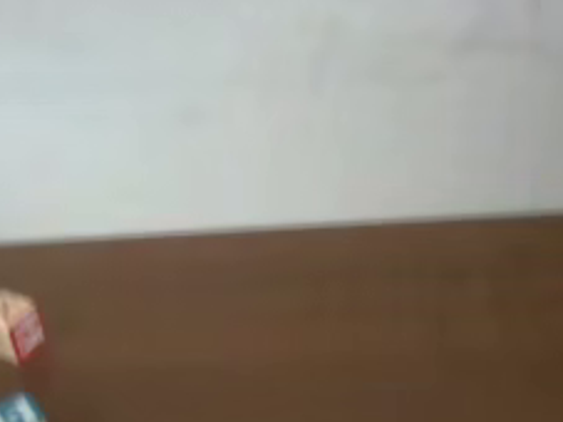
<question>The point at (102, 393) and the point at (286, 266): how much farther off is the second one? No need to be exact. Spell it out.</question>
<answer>ten centimetres</answer>
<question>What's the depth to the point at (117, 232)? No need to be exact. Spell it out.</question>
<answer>sixty-four centimetres</answer>
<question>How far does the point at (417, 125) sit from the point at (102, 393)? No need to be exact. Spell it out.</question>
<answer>twenty-nine centimetres</answer>
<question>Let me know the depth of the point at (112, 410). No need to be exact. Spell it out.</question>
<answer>forty-seven centimetres</answer>
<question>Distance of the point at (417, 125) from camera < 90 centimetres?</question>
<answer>yes</answer>
